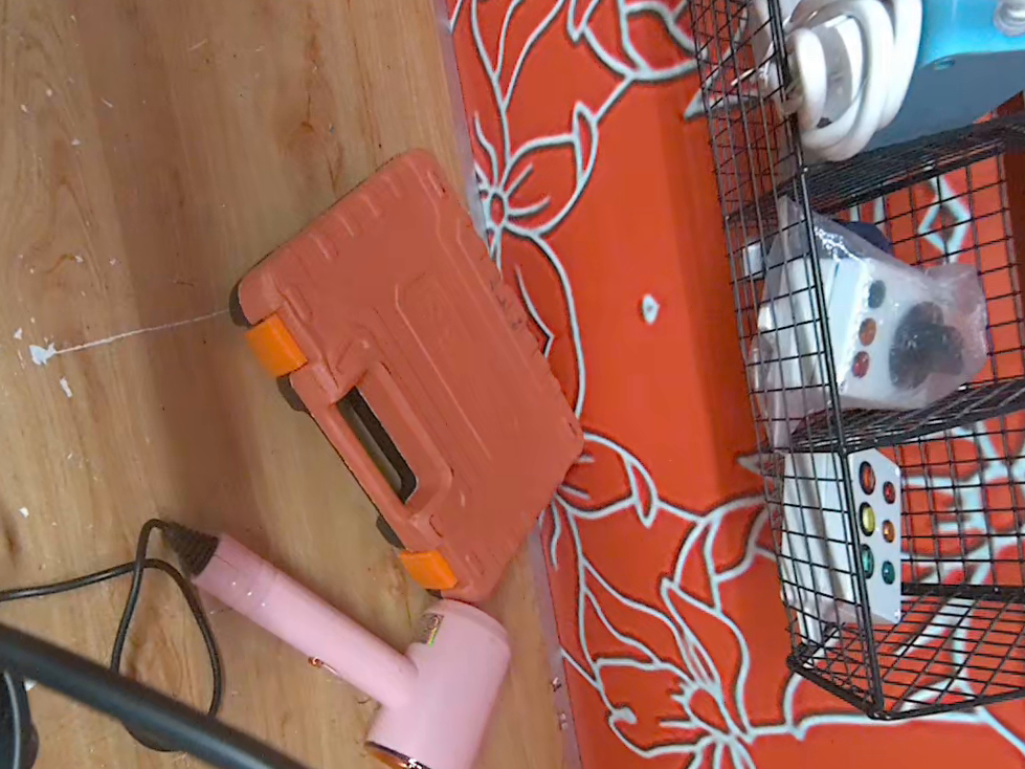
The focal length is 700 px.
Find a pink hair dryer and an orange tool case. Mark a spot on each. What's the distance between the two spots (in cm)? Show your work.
Pink hair dryer: at (436, 686), depth ~ 48.5 cm
Orange tool case: at (394, 336), depth ~ 48.1 cm
Offset in the image plane ~ 22.6 cm
Depth offset = 48.5 - 48.1 = 0.4 cm
Straight-line distance = sqrt(offset in the image plane**2 + depth offset**2) = sqrt(22.6**2 + 0.4**2) = 22.6 cm
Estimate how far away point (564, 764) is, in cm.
64.8
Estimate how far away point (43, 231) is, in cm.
39.7
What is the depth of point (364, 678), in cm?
47.4
